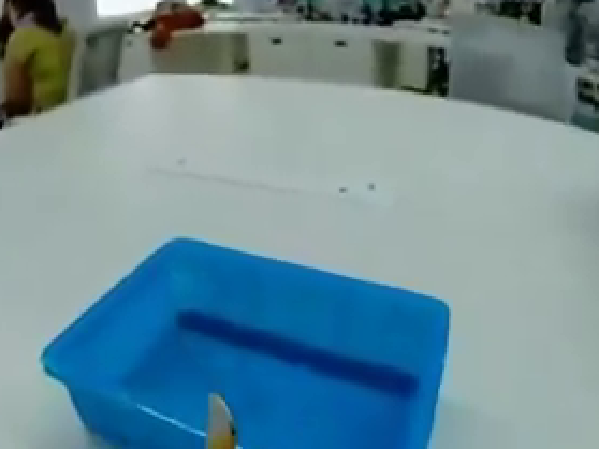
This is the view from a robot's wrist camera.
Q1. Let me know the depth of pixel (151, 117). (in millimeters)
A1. 732 mm.

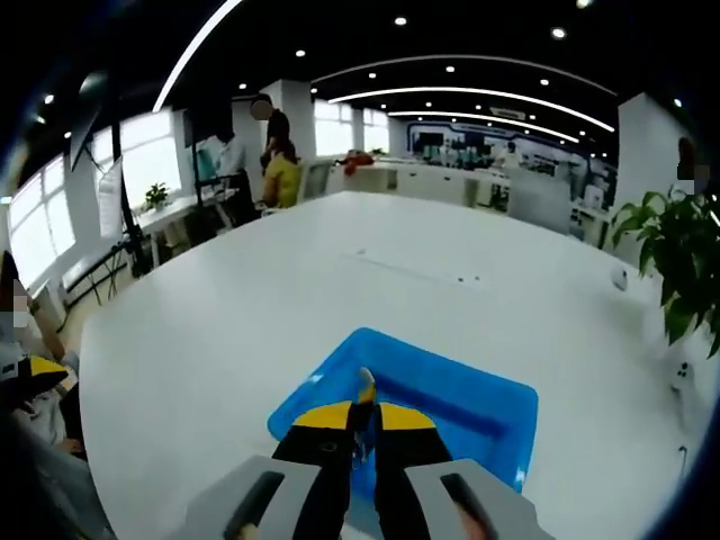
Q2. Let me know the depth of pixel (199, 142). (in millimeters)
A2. 1090 mm.

